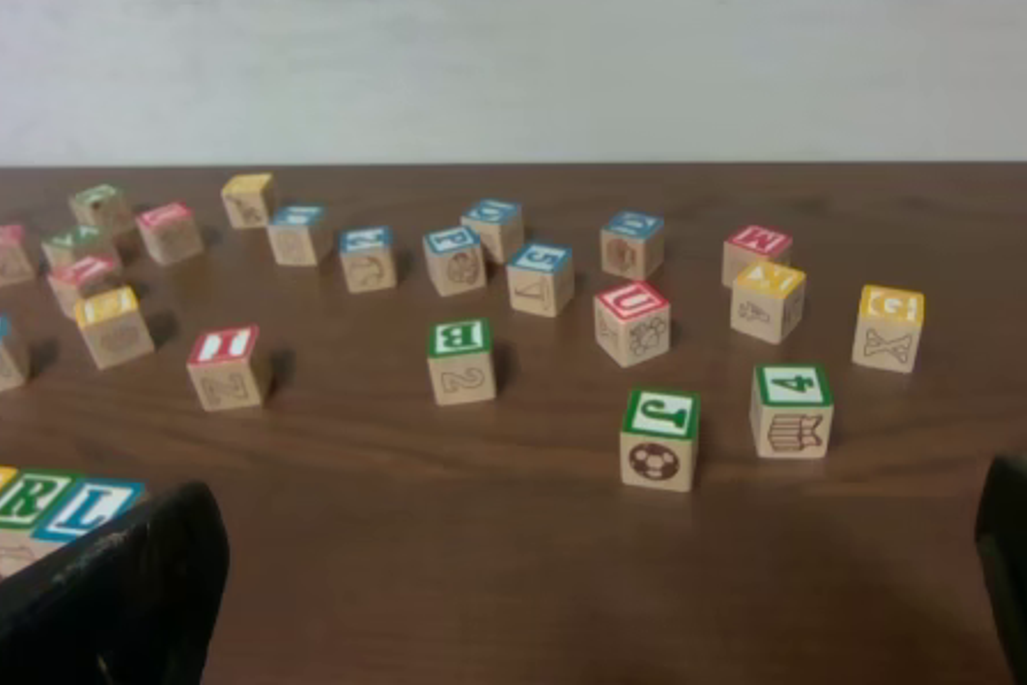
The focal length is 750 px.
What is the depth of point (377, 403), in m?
0.378
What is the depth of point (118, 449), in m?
0.358
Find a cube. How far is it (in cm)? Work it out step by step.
Position in the image: (660, 428)
Edge pixels: (655, 489), (663, 390)
Span in the image = √((663 − 655)² + (489 − 390)²) = 99 px
Real span ≈ 4.2 cm
Depth = focal length × real span / span in the image = 750 × 4.2 / 99 = 31.8 cm
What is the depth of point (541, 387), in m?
0.383
